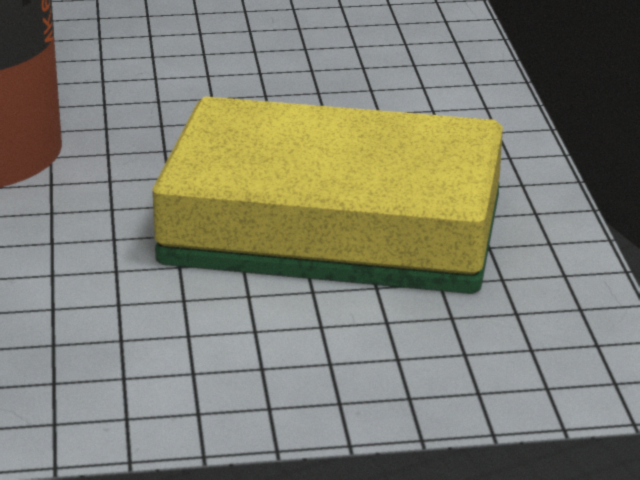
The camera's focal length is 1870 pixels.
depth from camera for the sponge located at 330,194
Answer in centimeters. 53.2
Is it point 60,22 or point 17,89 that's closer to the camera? point 17,89
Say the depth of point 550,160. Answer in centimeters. 60.7
